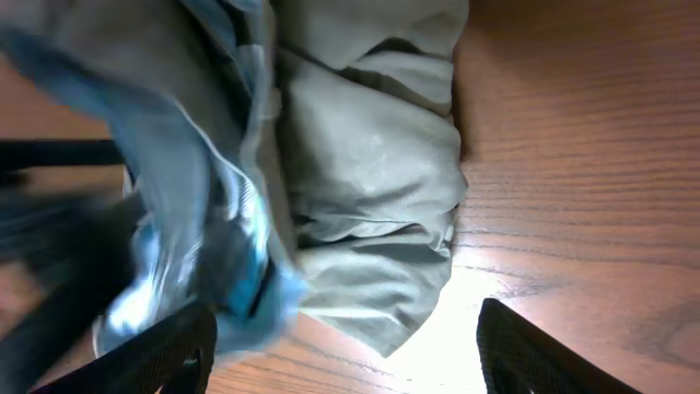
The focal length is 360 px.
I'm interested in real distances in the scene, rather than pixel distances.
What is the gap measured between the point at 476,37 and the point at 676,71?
92mm

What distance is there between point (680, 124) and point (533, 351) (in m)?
0.171

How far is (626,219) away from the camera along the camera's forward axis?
18.3cm

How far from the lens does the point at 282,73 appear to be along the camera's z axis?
6.28 inches

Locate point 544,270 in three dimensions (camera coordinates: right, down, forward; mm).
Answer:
(113, 43, 201)

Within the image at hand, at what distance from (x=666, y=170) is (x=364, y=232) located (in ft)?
0.498

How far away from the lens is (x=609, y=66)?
17.2cm

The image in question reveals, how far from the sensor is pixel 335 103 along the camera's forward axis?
0.160 metres

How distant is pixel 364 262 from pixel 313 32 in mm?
112

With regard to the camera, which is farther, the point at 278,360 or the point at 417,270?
the point at 278,360

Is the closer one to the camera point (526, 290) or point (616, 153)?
point (616, 153)

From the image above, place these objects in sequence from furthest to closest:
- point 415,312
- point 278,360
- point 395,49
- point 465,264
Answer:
point 278,360 → point 465,264 → point 415,312 → point 395,49

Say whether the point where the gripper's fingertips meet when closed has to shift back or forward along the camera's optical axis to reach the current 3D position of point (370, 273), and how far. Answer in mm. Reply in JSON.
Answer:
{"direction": "forward", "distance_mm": 88}

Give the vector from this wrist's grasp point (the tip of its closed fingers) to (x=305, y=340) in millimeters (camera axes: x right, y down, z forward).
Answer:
(-31, 75, 173)

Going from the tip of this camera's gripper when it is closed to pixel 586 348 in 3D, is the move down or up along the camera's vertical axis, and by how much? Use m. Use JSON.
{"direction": "down", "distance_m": 0.054}

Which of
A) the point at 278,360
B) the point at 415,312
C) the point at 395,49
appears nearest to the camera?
the point at 395,49

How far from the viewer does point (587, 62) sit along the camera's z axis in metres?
0.175

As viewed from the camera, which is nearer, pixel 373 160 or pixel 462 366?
pixel 373 160

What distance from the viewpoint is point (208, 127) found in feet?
0.447

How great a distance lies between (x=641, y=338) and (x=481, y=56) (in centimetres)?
17.7

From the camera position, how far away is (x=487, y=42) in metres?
0.187

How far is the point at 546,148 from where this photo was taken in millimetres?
188

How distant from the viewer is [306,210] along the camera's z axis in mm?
180

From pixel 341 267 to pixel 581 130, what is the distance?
5.59 inches

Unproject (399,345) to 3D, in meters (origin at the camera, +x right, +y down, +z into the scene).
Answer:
(0.029, 0.081, 0.192)

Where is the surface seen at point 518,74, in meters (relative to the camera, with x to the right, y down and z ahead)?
(0.091, -0.063, 0.185)

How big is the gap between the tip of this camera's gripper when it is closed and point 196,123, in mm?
92
